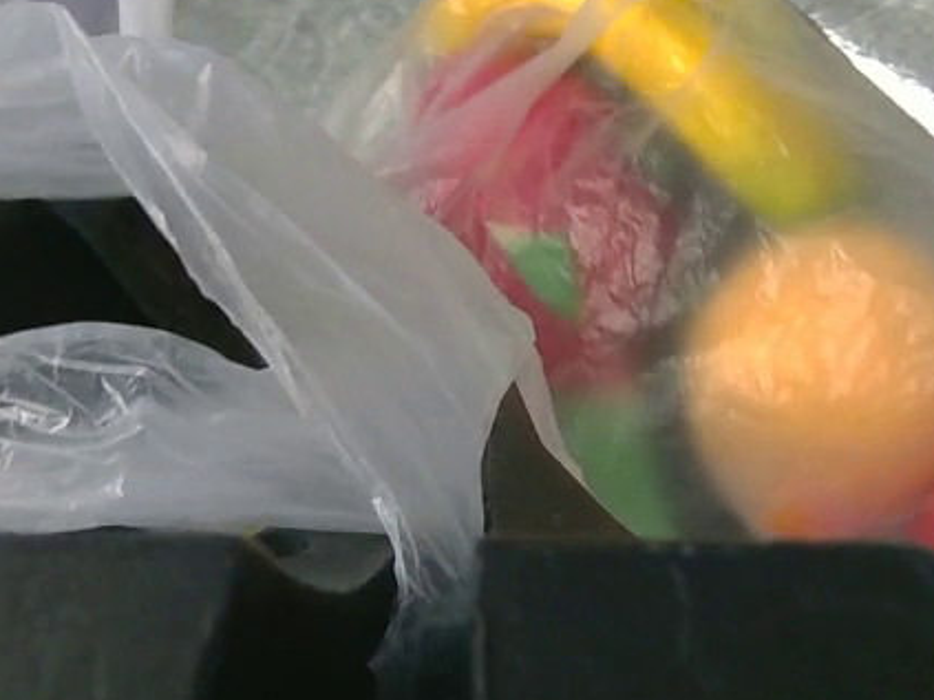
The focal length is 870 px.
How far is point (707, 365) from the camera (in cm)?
22.8
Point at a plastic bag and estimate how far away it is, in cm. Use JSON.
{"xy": [802, 327], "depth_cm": 21.3}
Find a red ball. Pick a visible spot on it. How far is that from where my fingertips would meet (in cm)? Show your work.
Where the fingertips would meet: at (475, 388), depth ≈ 14.9 cm
Red ball: at (526, 173), depth ≈ 26.1 cm
Ahead = object depth - fingertip depth = 26.1 - 14.9 = 11.2 cm
Right of the fingertips ≈ 1.1 cm
Down from the fingertips ≈ -5.1 cm
Distance = √(ahead² + right² + down²) = √(11.2² + 1.1² + (-5.1)²) = 12.4 cm
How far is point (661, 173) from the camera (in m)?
0.243
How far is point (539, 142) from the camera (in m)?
0.260
